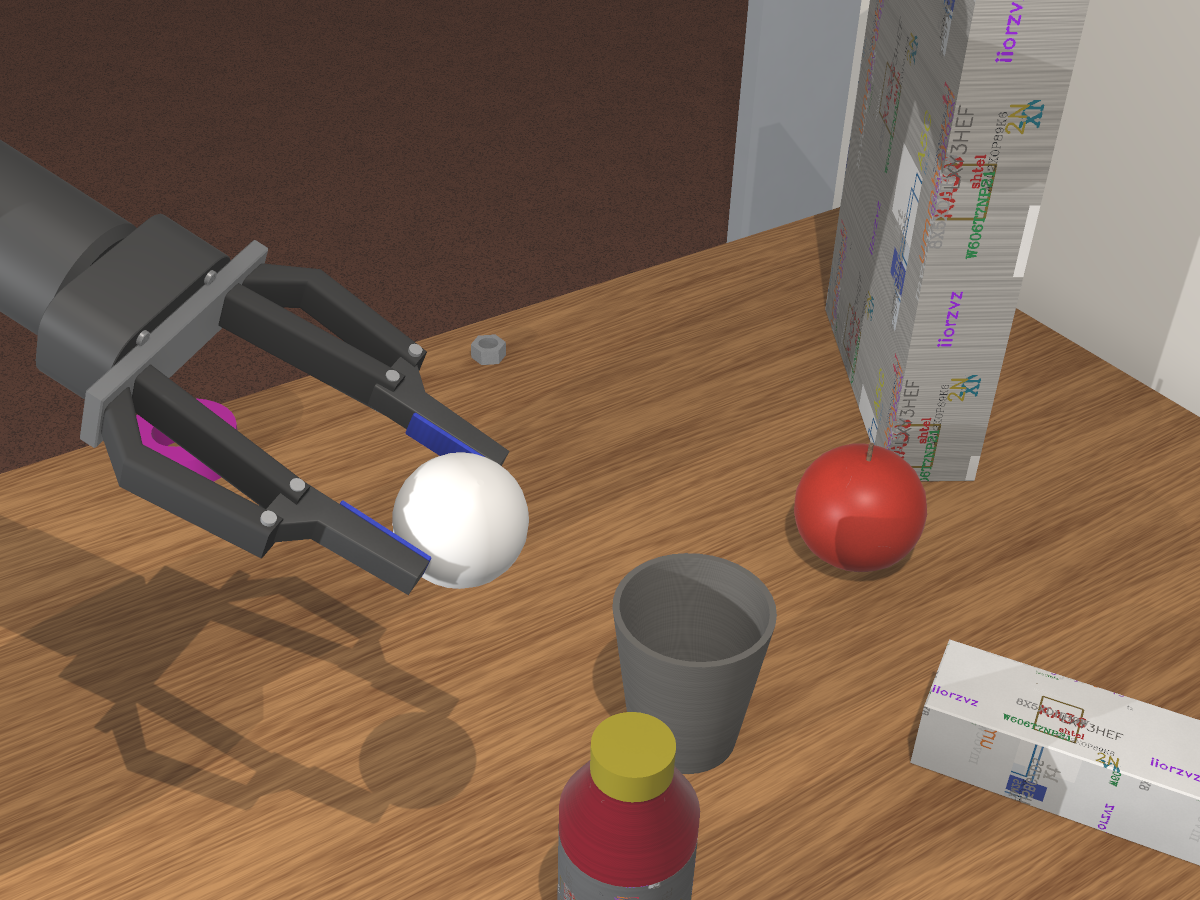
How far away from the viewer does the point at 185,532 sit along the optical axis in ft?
2.453

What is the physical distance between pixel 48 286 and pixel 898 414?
1.581 ft

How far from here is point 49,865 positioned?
0.578 m

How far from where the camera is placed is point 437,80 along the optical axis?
10.723 ft

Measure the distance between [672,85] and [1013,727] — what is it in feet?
9.361

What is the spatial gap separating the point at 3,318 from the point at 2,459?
41.5 cm

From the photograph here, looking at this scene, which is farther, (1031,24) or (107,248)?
(1031,24)

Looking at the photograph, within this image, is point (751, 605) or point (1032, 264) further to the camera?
point (1032, 264)

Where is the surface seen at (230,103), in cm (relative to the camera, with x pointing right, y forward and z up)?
(-83.0, 313.3, 77.9)

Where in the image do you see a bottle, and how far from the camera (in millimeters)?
(628, 817), 488 millimeters

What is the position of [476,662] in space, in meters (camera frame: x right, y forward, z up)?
(-0.060, 0.677, -0.103)

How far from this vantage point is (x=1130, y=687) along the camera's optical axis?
67.5 centimetres

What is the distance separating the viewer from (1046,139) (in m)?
0.673

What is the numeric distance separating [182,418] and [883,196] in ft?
1.611

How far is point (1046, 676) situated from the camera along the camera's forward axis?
626mm

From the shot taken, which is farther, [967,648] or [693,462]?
[693,462]

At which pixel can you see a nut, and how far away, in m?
(488, 349), 0.880 m

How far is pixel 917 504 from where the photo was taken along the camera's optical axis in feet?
2.318

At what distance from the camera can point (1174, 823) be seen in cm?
58.6
